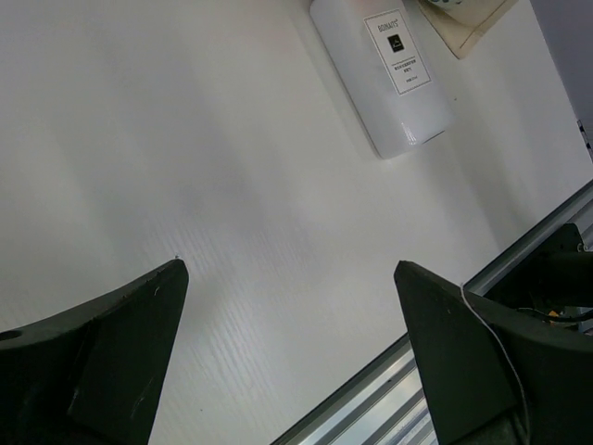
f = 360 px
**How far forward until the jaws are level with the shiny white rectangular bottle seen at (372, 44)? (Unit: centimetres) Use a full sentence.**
Along the tool axis, the shiny white rectangular bottle seen at (372, 44) sits beyond the tool tip by 24.5 cm.

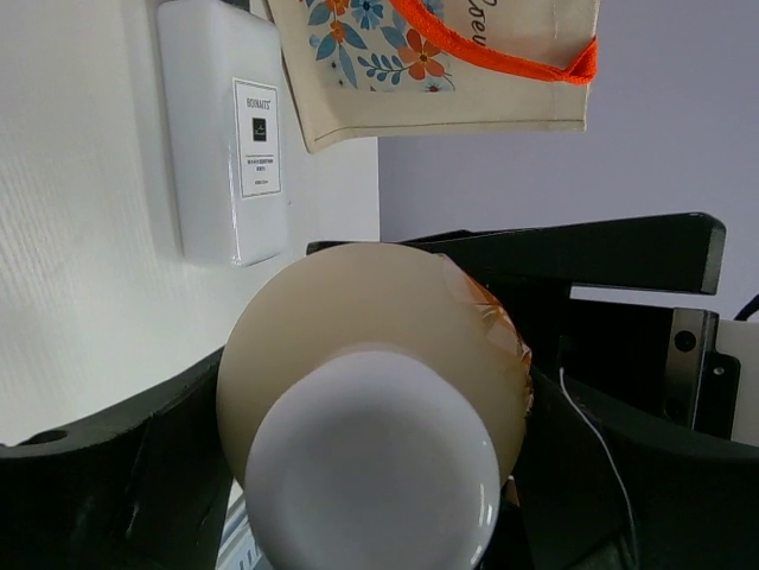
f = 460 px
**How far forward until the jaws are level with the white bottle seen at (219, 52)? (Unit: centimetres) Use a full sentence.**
Along the tool axis, the white bottle seen at (219, 52) sits beyond the tool tip by 20.1 cm.

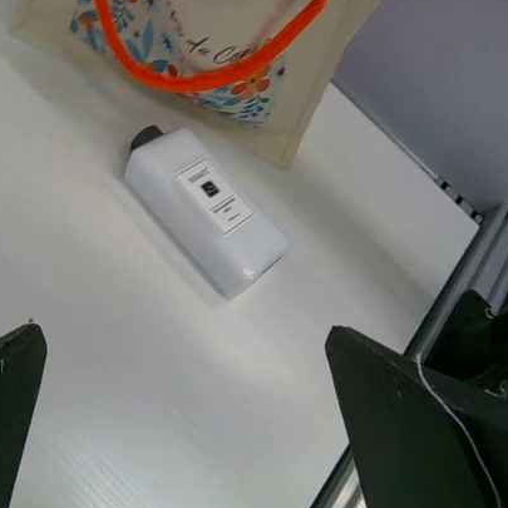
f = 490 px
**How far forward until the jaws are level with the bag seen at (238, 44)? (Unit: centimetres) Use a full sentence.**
Along the tool axis, the bag seen at (238, 44) sits beyond the tool tip by 32.6 cm.

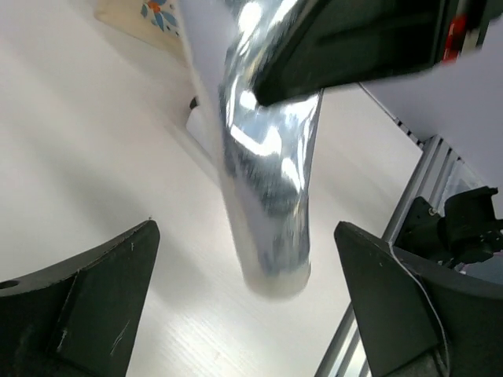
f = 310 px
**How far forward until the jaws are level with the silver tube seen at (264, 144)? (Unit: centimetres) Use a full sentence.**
Along the tool axis, the silver tube seen at (264, 144) sits beyond the tool tip by 3.6 cm.

